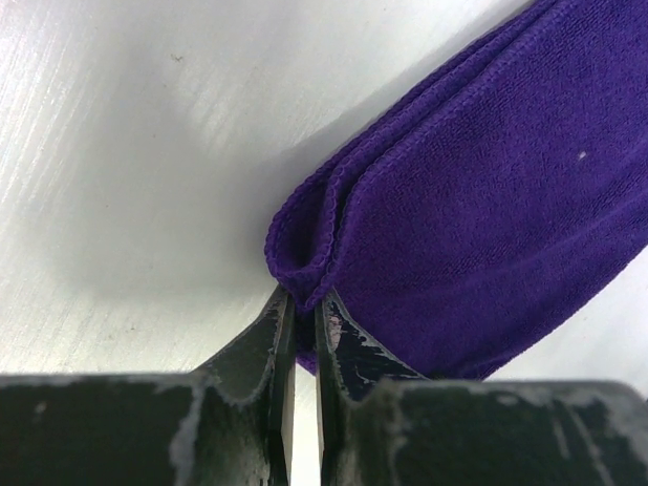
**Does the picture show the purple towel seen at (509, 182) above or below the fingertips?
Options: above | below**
above

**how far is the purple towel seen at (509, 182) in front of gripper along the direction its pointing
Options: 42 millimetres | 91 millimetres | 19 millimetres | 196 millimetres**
42 millimetres

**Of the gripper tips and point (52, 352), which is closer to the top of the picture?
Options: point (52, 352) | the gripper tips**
the gripper tips

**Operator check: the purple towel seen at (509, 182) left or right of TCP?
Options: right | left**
right

